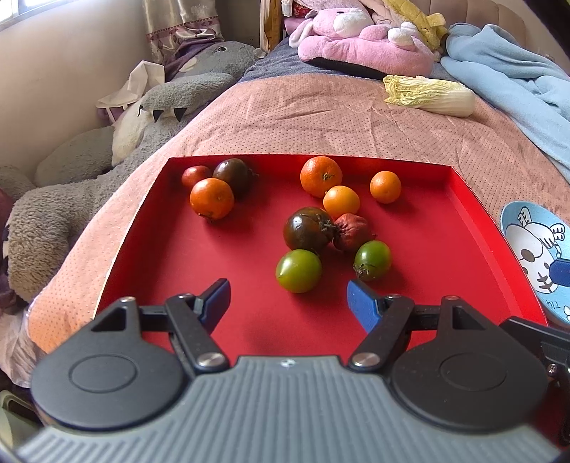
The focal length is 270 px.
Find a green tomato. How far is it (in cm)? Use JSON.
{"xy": [299, 269], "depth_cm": 17.2}
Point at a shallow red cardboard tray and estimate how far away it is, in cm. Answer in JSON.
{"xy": [446, 245], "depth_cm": 22.8}
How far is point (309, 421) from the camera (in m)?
0.04
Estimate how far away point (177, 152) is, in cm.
33.2
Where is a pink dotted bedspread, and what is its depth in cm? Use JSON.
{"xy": [307, 113], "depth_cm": 40.3}
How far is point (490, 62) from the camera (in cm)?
59.7
